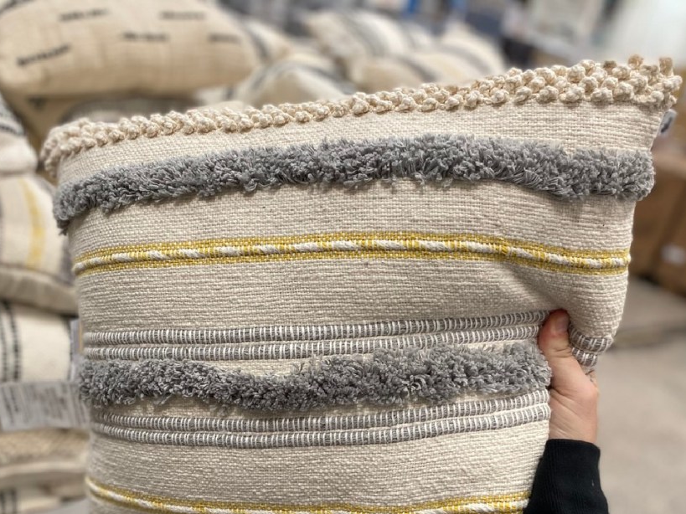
<question>Distance from camera: which is greater, the paper tag on pillow at (38,405) or the chunky knit trim at (402,100)?
A) the chunky knit trim
B) the paper tag on pillow</question>
<answer>B</answer>
<question>In this picture, how far from the camera is the woven throw pillow at (343,320)?
A) 58.9 centimeters
B) 27.3 centimeters</question>
<answer>A</answer>
<question>In this picture, how far from the camera is point (373,445)?
A) 21.9 centimeters
B) 59.1 centimeters
C) 35.9 centimeters</question>
<answer>B</answer>
<question>I'd like the distance from the camera to point (387,215).
A) 29.4 centimeters
B) 57.0 centimeters
C) 15.2 centimeters
D) 7.9 centimeters</question>
<answer>B</answer>
<question>So how far is the paper tag on pillow at (38,405) from the woven throw pillow at (343,320)?
A) 74.7 centimeters
B) 40.7 centimeters
C) 22.2 centimeters</question>
<answer>B</answer>
<question>How far does the camera sit from point (126,351)?
A) 32.2 centimeters
B) 62.7 centimeters</question>
<answer>B</answer>
<question>Tell me how far into the scene point (14,372) sits, measured from the camera.
A) 82.4 centimeters
B) 166.9 centimeters</question>
<answer>A</answer>
